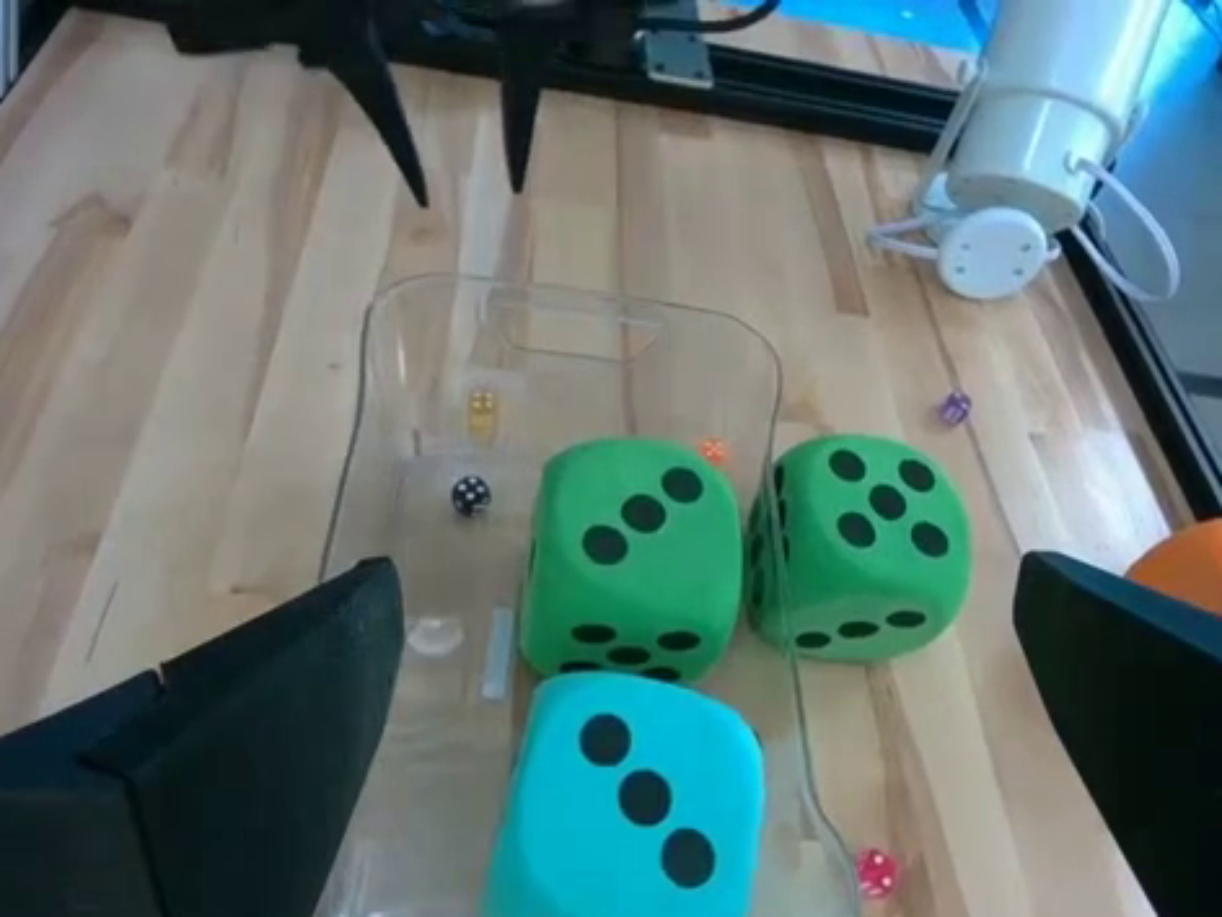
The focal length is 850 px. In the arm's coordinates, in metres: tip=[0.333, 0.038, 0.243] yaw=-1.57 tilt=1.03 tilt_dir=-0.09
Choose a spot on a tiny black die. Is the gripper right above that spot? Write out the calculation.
Tiny black die: at (464, 498)
Spot straight below the gripper: (593, 892)
Offset right in the picture ≈ -0.061 m
Offset up in the picture ≈ 0.178 m
Picture right, in the arm's axes = (cos(yaw), sin(yaw)) = (cos(-1.57), sin(-1.57)) = (0.001, -1.000)
Picture up, in the arm's axes = (-sin(yaw), cos(yaw)) = (1.000, 0.001)
Move = offset right * picture right + offset up * picture up = -0.061 * (0.001, -1.000) + 0.178 * (1.000, 0.001) = (0.178, 0.061) m
New position = tip + move = (0.333, 0.038) + (0.178, 0.061) = (0.511, 0.099) m
Length of the move = sqrt(0.178^2 + 0.061^2) = 0.188 m
Lined up (within 0.02 m)? 0.188 >= 0.02, so no
